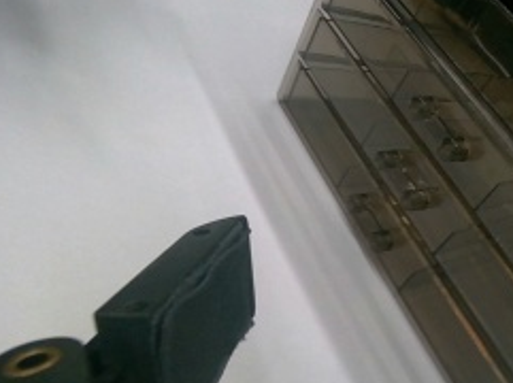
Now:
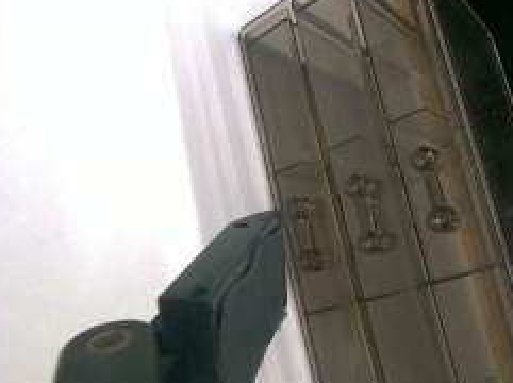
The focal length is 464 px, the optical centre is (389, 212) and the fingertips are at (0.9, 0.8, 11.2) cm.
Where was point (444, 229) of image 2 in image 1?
[460, 157]
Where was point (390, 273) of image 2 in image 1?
[445, 223]
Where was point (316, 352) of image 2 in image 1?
[419, 322]
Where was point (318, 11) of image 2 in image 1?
[317, 49]
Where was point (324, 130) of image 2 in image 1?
[354, 134]
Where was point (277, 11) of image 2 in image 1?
[294, 65]
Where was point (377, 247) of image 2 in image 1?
[418, 202]
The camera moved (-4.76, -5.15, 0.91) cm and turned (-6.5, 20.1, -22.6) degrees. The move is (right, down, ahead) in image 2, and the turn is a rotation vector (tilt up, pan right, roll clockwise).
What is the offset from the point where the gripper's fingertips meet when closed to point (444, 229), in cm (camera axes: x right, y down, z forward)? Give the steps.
Same point in image 1: (460, 157)
Lens distortion: small
With the camera's turn undone = (460, 157) rotated by (6.5, -20.1, 22.6) degrees = (326, 104)
Disparity in y = 104 - 229 = -125 px
Pixels from centre = 104 - 212 = -108 px
Depth = (focal length · move down - pixels from centre · move ahead) / disparity = (464 · (-5.15) - (-108) · 0.91) / (-125) = (-2389.6 - (-98.28)) / (-125) = -2291.32 / (-125) = 18.3 cm
Right of the camera = (x - centre x) · depth / focal length = (444 - 389) · 18.3 / 464 = 2.2 cm
Down from the camera = (y - centre y) · depth / focal length = (229 - 212) · 18.3 / 464 = 0.7 cm
From the fingertips = (right, down, depth) - fingertips = (2.2, 0.7, 18.3) - (0.9, 0.8, 11.2) = (1.3, -0.1, 7.1) cm
Between the fingers? no
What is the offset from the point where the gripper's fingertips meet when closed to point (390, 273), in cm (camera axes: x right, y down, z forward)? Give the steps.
Same point in image 1: (445, 223)
Lens distortion: small
With the camera's turn undone = (445, 223) rotated by (6.5, -20.1, 22.6) degrees = (286, 159)
Disparity in y = 159 - 273 = -114 px
Pixels from centre = 159 - 212 = -53 px
Depth = (focal length · move down - pixels from centre · move ahead) / disparity = (464 · (-5.15) - (-53) · 0.91) / (-114) = (-2389.6 - (-48.23)) / (-114) = -2341.37 / (-114) = 20.5 cm
Right of the camera = (x - centre x) · depth / focal length = (390 - 389) · 20.5 / 464 = 0.0 cm
Down from the camera = (y - centre y) · depth / focal length = (273 - 212) · 20.5 / 464 = 2.7 cm
From the fingertips = (right, down, depth) - fingertips = (0.0, 2.7, 20.5) - (0.9, 0.8, 11.2) = (-0.9, 1.9, 9.3) cm
Between the fingers? no
